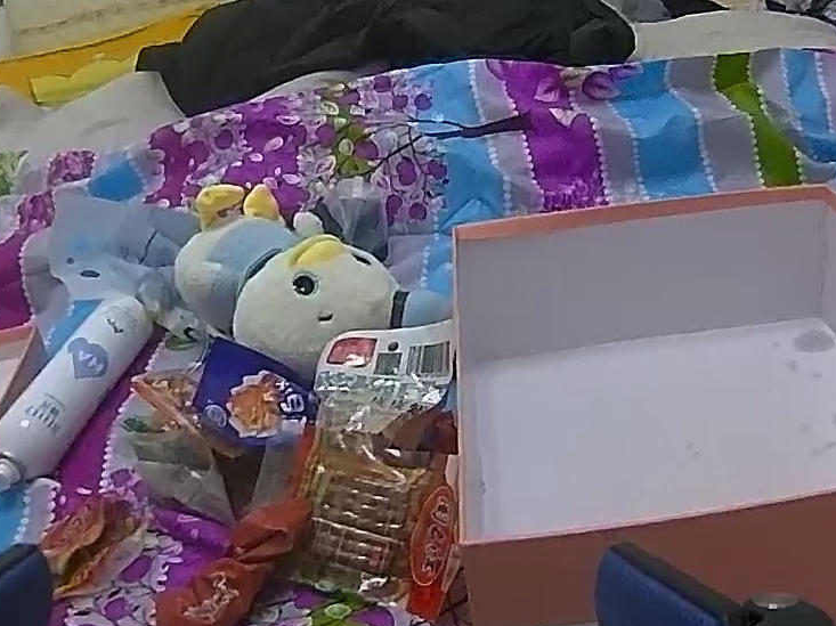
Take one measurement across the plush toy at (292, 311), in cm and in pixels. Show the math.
Physical size ≈ 10.4 cm
Endpoints: (269, 354), (333, 237)
Apparent size = √((333 − 269)² + (354 − 237)²) = 133 px
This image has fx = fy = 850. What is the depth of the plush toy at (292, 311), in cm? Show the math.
Depth = focal length × physical size / apparent size = 850 × 10.4 / 133 = 66.5 cm
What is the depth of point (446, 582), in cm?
44.4
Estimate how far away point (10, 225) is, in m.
1.015
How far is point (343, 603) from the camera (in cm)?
47.9
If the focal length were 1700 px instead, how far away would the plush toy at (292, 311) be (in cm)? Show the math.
Depth = focal length × physical size / apparent size = 1700 × 10.4 / 133 = 132.9 cm
